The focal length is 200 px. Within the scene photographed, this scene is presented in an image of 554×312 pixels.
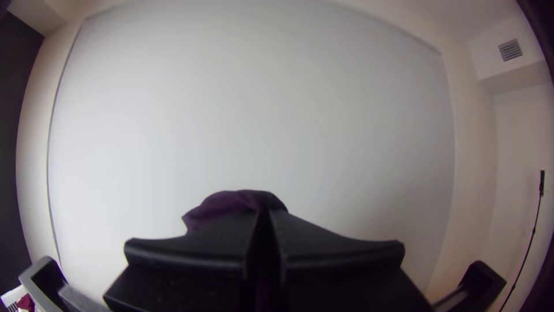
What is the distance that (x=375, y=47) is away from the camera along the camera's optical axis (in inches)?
23.98

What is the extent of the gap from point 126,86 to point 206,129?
1.155 ft

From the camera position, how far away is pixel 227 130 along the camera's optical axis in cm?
54.9

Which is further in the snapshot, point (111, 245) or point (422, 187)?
point (422, 187)

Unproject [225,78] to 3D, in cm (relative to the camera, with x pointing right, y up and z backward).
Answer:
(-11.3, 24.2, -55.6)

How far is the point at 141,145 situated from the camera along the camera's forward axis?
52.8 cm

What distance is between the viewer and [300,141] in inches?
22.15

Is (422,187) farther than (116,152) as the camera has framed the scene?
Yes

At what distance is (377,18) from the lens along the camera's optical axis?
2.048 ft

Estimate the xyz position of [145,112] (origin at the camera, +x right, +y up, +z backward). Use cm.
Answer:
(-36.7, 14.6, -53.4)

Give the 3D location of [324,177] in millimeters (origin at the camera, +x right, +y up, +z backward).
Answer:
(178, -52, -563)

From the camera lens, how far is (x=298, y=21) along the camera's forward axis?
1.924 feet

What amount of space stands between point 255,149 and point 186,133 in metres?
0.205

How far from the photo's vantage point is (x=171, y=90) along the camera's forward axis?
1.782ft

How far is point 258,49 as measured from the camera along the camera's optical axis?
1.866 ft

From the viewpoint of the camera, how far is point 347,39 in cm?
59.9

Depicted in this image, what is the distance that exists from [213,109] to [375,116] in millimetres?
526

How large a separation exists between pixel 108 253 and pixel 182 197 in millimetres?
400

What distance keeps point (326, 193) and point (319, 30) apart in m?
0.567

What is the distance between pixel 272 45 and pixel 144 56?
449mm
